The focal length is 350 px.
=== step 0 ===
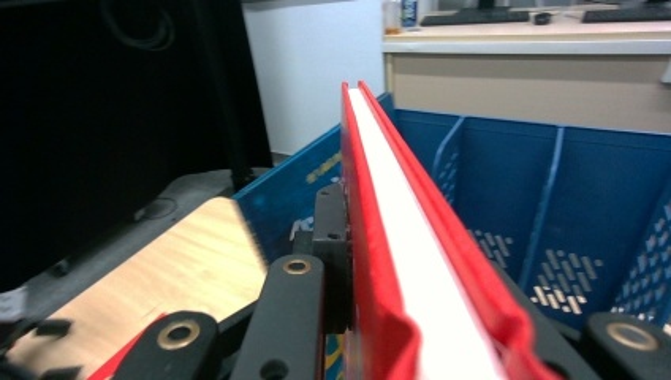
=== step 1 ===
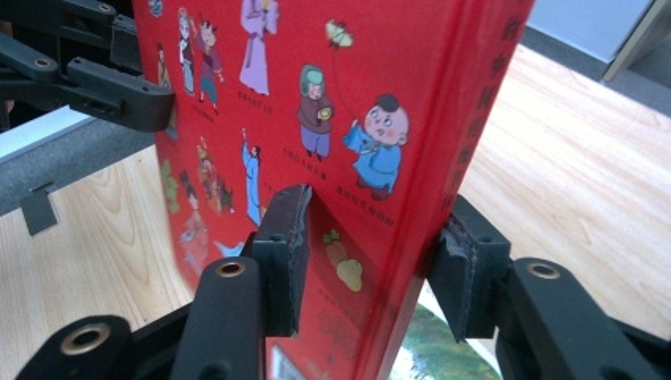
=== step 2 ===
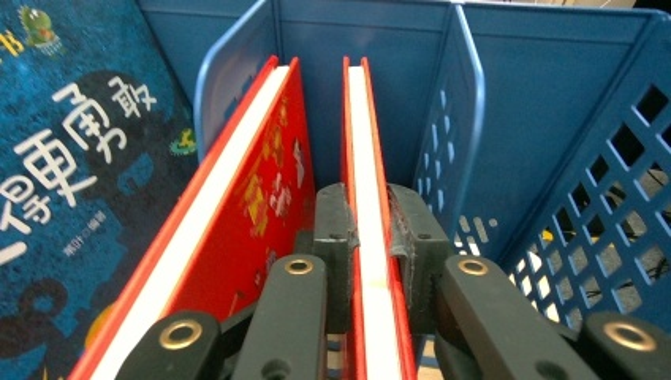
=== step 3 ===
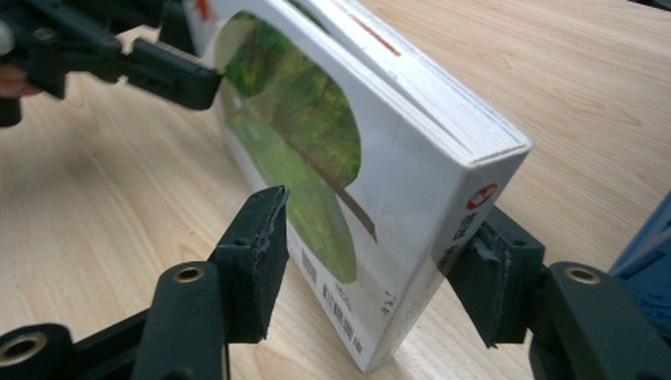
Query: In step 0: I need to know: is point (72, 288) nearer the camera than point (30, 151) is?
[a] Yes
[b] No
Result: [b] No
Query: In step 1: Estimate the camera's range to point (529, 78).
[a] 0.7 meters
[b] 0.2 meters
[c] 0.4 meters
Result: [c] 0.4 meters
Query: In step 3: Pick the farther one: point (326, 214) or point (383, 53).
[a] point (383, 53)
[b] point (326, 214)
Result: [b] point (326, 214)
